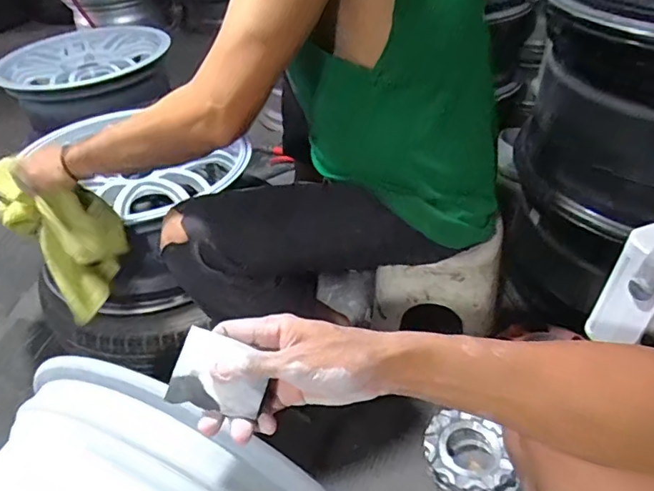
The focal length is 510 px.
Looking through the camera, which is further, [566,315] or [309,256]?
[566,315]

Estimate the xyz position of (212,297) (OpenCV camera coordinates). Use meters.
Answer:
(-0.151, 0.069, 0.680)

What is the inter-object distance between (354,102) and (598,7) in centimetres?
31.7

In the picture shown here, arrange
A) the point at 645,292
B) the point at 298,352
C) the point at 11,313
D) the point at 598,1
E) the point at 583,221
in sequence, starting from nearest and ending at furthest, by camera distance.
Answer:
the point at 298,352, the point at 645,292, the point at 598,1, the point at 583,221, the point at 11,313

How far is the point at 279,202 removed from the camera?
66.7 cm

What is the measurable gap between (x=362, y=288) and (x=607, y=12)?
60.0cm

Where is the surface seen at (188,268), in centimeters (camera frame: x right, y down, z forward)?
(-17.4, 2.9, 64.6)

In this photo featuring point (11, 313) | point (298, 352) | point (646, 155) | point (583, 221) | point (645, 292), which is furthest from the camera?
point (11, 313)

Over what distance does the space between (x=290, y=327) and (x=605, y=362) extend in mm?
224

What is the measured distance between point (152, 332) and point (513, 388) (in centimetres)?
59.6

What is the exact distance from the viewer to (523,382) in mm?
363

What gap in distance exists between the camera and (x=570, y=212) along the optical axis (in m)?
0.778

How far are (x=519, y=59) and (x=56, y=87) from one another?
1.033m

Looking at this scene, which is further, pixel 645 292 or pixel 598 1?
pixel 598 1

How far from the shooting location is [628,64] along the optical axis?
0.612 m

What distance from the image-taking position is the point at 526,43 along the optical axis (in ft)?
3.886

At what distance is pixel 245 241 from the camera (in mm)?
670

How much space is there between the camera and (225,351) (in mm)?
374

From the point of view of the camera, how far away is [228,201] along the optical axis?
63.4 cm

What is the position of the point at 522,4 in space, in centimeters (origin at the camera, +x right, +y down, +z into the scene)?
(37.0, -45.5, 96.2)

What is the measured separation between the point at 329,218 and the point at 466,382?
0.377m

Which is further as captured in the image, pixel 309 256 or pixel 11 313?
pixel 11 313

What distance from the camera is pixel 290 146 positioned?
1.019 metres
